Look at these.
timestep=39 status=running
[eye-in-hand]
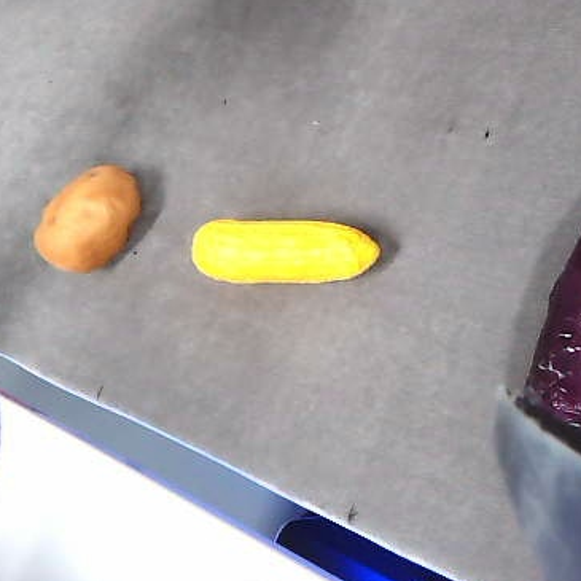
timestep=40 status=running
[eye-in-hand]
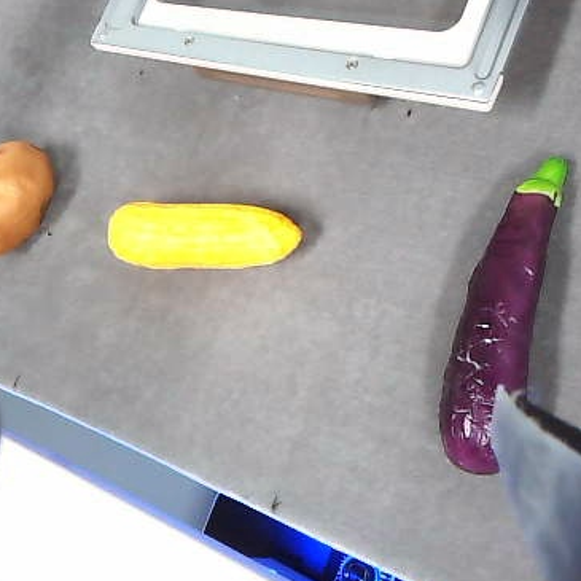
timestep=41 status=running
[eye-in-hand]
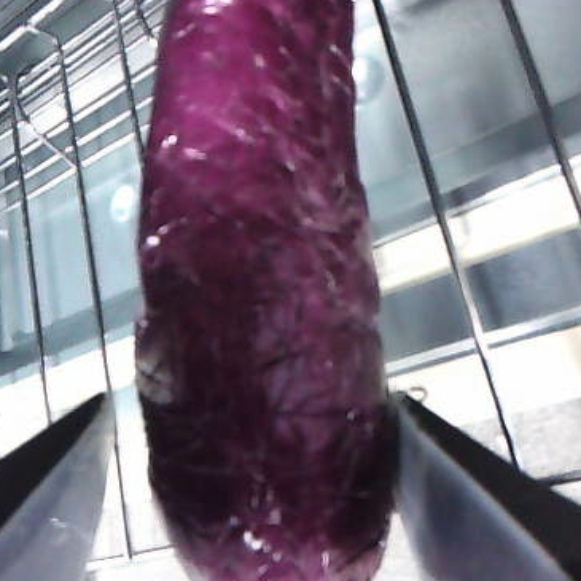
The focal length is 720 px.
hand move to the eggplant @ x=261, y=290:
Left: 0.0 centimetres, up: 3.0 centimetres, back: 0.4 centimetres
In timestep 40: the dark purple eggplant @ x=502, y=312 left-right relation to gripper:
Right
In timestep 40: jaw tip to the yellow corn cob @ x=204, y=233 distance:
32.4 centimetres
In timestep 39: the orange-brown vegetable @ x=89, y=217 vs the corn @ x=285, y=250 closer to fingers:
The corn
